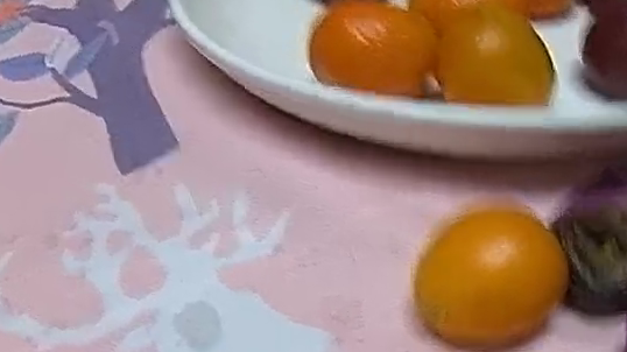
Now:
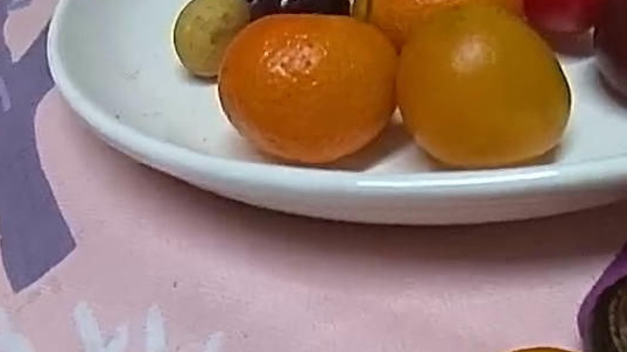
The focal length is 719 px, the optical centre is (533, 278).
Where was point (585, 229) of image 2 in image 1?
[557, 173]
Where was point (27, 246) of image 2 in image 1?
[134, 144]
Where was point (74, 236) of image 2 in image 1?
[177, 138]
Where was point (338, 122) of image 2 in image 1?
[391, 74]
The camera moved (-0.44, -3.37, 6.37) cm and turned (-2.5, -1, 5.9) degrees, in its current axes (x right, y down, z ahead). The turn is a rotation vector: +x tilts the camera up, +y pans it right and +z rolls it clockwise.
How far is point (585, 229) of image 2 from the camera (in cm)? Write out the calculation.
In image 1: (557, 173)
Lens distortion: small
With the camera's turn undone = (557, 173) rotated by (2.5, 1, -5.9) degrees = (557, 138)
Shift in y = 138 - 229 = -91 px
Pixels from centre = 138 - 278 = -140 px
Depth = (focal length * move down - pixels from centre * move ahead) / shift = (719 * (-3.37) - (-140) * 6.37) / (-91) = (-2423.03 - (-891.8)) / (-91) = -1531.23 / (-91) = 16.8 cm
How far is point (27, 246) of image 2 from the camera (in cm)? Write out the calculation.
In image 1: (134, 144)
Lens distortion: too large to triangulate
Depth by eye ≈ 15.7 cm
